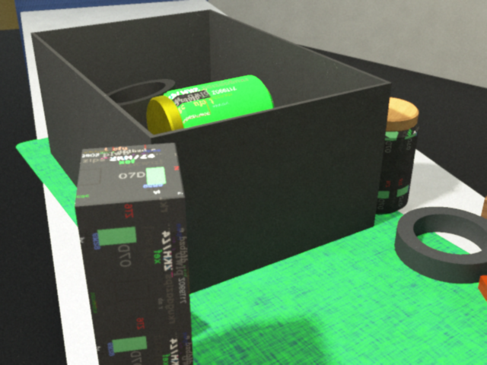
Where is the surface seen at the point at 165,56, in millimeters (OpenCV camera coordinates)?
(-113, -183, 879)

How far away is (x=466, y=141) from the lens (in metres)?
2.890

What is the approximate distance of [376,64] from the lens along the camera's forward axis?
3946mm

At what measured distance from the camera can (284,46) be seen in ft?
2.437

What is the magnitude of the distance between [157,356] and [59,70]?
0.411 meters

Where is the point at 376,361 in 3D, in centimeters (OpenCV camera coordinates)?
(11.0, 14.9, 50.3)

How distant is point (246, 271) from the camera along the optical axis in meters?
0.607

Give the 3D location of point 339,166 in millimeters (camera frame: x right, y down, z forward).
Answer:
(98, -17, 614)

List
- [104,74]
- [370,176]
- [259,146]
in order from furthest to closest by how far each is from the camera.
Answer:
[104,74]
[370,176]
[259,146]

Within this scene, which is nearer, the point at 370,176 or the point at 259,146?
the point at 259,146

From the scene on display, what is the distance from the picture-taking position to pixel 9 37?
14.764ft

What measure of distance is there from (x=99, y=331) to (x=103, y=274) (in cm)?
4.3

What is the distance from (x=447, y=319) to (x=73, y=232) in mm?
400

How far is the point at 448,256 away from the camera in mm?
593

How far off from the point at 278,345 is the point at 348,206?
0.623ft

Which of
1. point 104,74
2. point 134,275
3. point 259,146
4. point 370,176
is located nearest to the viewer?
point 134,275

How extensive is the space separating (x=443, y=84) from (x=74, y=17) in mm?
2605

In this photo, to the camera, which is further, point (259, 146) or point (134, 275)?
point (259, 146)

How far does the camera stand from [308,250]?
643 millimetres

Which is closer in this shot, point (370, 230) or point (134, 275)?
point (134, 275)

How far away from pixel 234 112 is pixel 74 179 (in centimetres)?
23.9

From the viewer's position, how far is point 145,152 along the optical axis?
0.389 metres

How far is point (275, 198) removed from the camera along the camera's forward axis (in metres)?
0.585
